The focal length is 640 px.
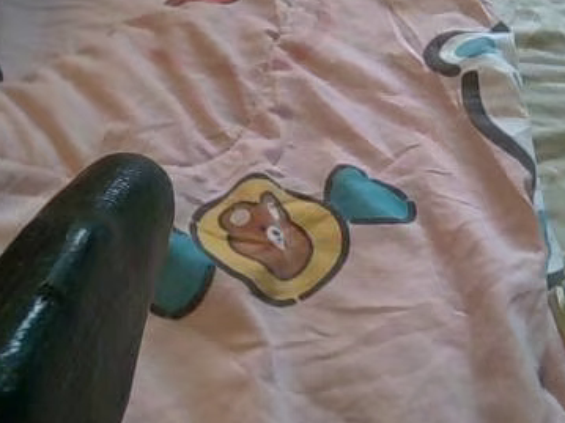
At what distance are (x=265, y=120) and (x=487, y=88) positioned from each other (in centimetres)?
12.3

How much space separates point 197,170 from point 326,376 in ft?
0.38

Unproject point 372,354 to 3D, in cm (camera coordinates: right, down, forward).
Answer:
(3.6, 5.7, 25.6)

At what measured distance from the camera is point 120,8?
41.7 cm

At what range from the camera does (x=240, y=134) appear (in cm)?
32.6

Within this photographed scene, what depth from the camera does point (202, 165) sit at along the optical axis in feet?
1.00

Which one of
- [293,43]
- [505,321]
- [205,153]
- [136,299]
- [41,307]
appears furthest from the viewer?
[293,43]

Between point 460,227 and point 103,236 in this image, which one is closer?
point 103,236

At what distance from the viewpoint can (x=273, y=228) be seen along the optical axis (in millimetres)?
293

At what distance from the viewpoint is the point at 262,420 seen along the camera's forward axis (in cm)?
23.7

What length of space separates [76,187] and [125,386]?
0.03 meters

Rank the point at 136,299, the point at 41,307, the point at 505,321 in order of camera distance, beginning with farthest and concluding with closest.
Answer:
the point at 505,321
the point at 136,299
the point at 41,307

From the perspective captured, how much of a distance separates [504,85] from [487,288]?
127 mm

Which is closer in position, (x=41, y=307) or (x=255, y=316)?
(x=41, y=307)

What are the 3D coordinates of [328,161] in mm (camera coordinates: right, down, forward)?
(24, -26, 325)

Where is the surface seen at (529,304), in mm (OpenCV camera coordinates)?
(104, 39, 262)

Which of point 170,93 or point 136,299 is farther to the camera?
point 170,93

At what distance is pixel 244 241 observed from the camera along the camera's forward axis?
285mm

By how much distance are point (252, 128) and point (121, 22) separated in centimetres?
10.7

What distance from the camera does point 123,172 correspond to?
3.73 inches

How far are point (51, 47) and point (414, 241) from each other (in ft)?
0.81

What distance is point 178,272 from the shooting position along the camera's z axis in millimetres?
266

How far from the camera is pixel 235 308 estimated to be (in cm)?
26.2
